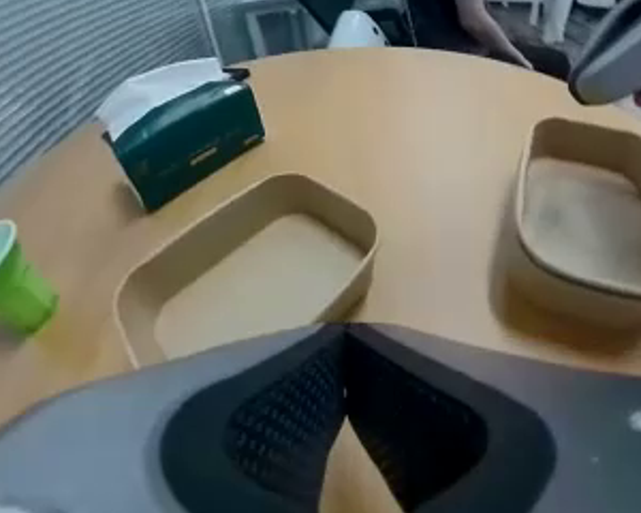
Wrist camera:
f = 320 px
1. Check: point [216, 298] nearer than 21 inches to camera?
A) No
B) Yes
B)
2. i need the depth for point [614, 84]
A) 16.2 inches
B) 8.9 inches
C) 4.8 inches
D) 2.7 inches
C)
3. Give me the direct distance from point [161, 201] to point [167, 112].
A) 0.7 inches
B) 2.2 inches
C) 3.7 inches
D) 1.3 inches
C)
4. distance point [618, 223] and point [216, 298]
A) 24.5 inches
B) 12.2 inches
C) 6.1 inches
B)
